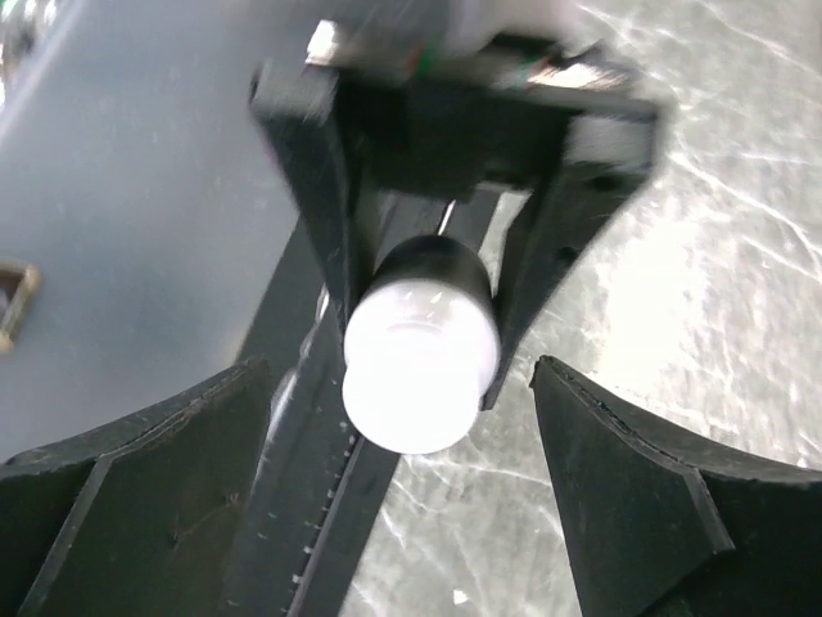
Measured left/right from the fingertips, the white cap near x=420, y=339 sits 0.2 in right.
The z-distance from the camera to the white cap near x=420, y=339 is 5.3 in.
